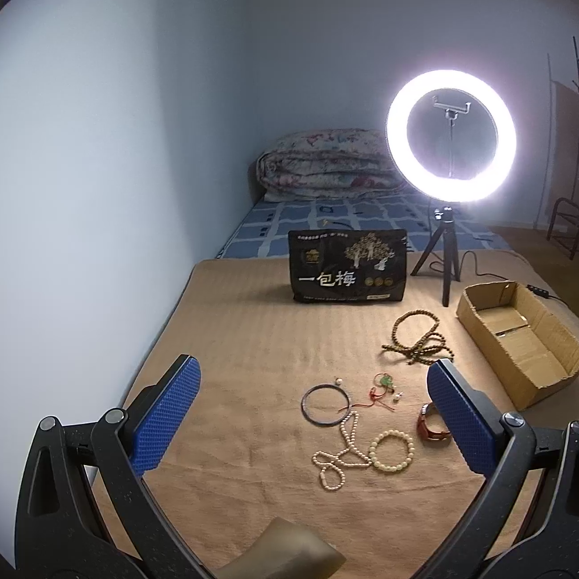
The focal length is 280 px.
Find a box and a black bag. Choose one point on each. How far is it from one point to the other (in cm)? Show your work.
Box: at (533, 354), depth ≈ 37.2 cm
Black bag: at (333, 264), depth ≈ 54.1 cm
Difference in the image plane ≈ 40.7 cm
Depth difference = 54.1 − 37.2 = 16.9 cm
Straight-line distance = √(difference in the image plane² + depth difference²) = √(40.7² + 16.9²) = 44.1 cm
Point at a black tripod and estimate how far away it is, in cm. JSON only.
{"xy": [444, 218], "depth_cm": 50.7}
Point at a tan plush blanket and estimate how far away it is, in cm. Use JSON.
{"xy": [237, 467], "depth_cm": 28.2}
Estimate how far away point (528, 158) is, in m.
1.460
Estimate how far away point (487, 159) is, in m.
0.406
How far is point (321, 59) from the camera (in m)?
1.201
